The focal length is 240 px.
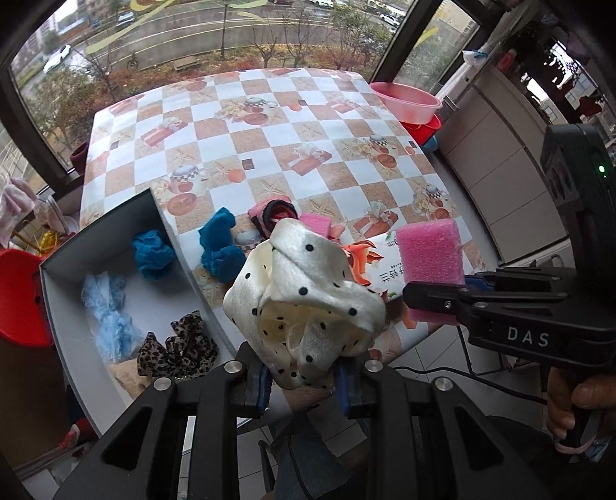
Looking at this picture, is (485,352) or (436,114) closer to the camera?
(485,352)

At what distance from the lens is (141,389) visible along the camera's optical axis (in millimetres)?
201

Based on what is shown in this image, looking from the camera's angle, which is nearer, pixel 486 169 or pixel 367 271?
pixel 367 271

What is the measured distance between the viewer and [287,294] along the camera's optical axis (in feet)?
0.225

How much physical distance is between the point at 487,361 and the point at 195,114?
1.744 meters

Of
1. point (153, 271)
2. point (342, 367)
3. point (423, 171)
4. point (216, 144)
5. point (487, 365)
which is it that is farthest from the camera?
point (487, 365)

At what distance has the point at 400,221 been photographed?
42.3 centimetres

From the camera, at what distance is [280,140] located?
1.373ft

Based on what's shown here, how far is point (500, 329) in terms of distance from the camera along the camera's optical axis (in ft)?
0.230

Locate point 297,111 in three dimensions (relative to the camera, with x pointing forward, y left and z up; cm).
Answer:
(45.7, 1.0, 34.2)

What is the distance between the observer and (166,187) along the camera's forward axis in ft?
1.111

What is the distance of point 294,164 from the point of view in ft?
1.335

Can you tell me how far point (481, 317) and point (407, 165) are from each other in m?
0.500

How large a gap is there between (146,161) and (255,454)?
98.1 centimetres

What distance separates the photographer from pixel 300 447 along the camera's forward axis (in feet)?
1.208

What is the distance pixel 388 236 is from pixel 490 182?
1401 mm

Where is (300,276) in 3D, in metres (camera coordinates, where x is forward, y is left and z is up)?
(0.070, 0.000, -0.004)

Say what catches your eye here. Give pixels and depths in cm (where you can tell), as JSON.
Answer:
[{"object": "checkered table", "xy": [270, 135], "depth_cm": 41.7}, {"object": "open grey box", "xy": [69, 339]}, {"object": "pink sponge", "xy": [429, 250], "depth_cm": 13.7}, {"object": "leopard-print scrunchie", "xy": [177, 352], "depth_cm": 23.4}, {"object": "cream polka-dot scrunchie", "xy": [308, 304], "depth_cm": 7.0}, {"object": "blue cloth", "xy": [152, 254], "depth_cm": 24.0}]
